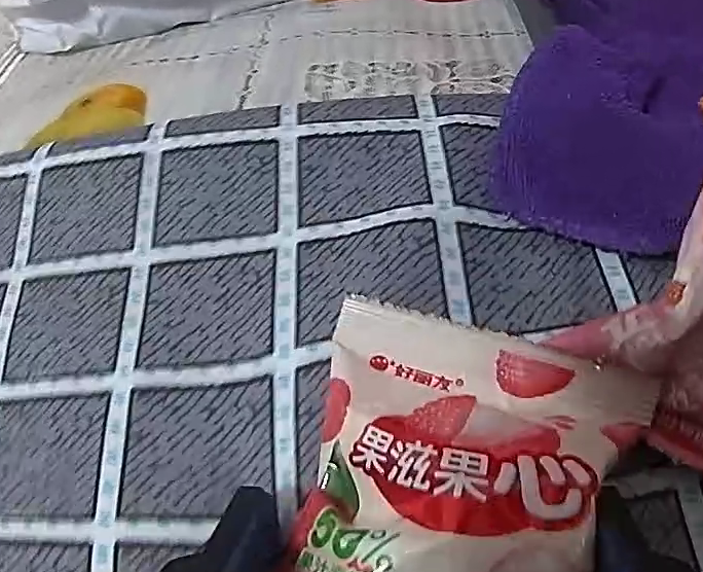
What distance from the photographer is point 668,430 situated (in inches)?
4.49

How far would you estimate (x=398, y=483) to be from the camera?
100mm

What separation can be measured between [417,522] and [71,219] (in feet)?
0.463

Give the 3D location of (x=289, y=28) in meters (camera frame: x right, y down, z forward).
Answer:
(-0.030, -0.115, 0.265)

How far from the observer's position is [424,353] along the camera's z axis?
112mm

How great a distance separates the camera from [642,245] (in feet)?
0.480

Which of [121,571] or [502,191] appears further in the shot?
[502,191]

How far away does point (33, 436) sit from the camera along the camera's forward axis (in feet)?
0.462

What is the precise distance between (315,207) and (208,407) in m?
0.064

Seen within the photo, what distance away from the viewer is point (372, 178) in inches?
6.99

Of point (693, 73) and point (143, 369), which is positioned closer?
point (143, 369)

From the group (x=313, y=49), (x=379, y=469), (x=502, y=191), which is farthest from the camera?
(x=313, y=49)

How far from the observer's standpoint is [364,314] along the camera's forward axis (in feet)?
0.392

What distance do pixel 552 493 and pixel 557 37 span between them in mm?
127

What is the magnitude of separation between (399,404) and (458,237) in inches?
2.61

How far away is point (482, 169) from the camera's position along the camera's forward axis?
174mm

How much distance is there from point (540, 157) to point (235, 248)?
8.3 centimetres

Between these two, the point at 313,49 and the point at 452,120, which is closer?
the point at 452,120

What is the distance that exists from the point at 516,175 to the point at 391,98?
2.28 inches

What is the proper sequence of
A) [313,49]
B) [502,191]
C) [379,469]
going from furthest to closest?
[313,49] > [502,191] > [379,469]

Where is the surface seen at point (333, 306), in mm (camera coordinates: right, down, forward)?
(-4, 5, 152)

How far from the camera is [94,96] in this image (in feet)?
0.821

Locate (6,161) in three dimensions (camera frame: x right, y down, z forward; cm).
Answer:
(-12.0, -4.5, 19.4)
